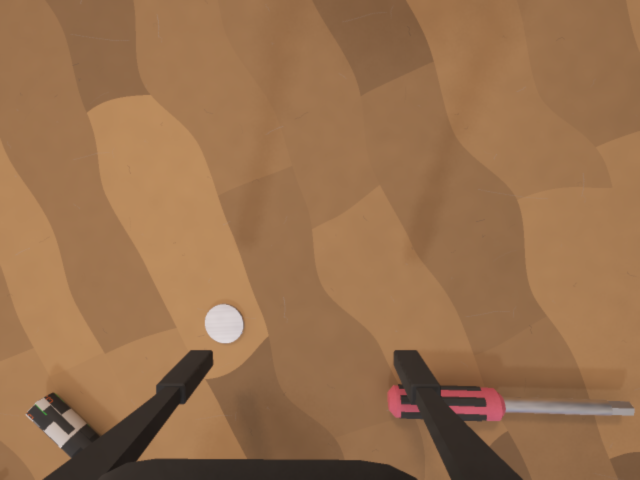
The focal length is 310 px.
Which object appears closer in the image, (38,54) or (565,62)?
(565,62)

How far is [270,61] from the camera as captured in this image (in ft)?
0.509

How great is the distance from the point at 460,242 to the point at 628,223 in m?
0.077

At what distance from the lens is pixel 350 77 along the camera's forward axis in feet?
0.501

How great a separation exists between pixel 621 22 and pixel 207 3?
0.635 ft

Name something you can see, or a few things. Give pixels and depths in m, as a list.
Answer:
- battery (62, 424): 0.170 m
- coin (224, 323): 0.167 m
- screwdriver (495, 405): 0.147 m

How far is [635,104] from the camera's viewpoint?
144 mm

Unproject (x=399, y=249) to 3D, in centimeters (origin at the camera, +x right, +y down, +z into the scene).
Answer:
(4.0, 0.5, 15.8)

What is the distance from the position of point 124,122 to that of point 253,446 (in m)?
0.189

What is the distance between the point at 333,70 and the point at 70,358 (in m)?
0.214

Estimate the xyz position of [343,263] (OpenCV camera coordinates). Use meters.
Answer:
(0.012, 0.012, 0.161)

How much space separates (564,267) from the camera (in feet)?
0.500

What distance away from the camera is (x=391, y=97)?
0.152m

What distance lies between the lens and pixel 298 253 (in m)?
0.163

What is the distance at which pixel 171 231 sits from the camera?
6.58 inches

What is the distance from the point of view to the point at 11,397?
0.184 meters
